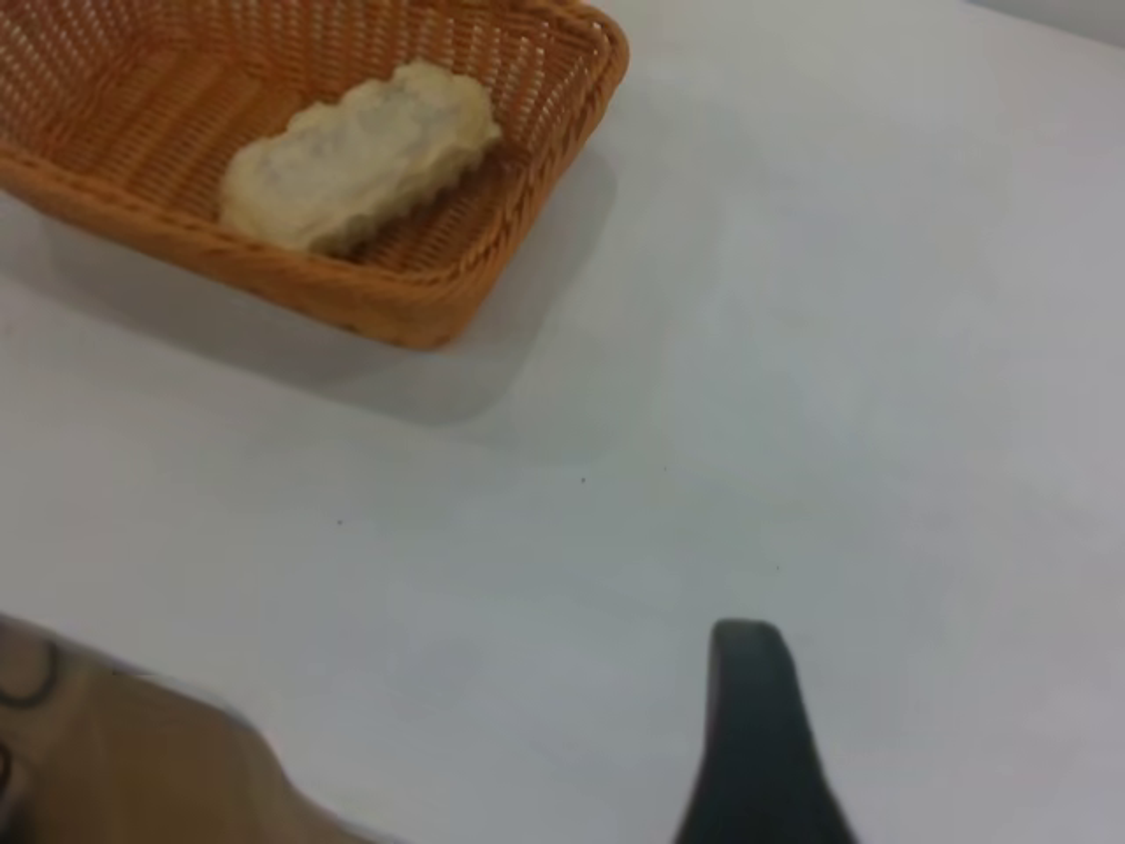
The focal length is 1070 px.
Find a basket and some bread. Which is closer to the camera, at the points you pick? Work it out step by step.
Basket: pixel (130, 97), depth ≈ 55.3 cm
Bread: pixel (361, 159), depth ≈ 48.1 cm
Comparison: 48.1 < 55.3
Answer: bread
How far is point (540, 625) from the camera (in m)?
0.435
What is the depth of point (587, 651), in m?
0.431
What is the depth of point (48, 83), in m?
0.525
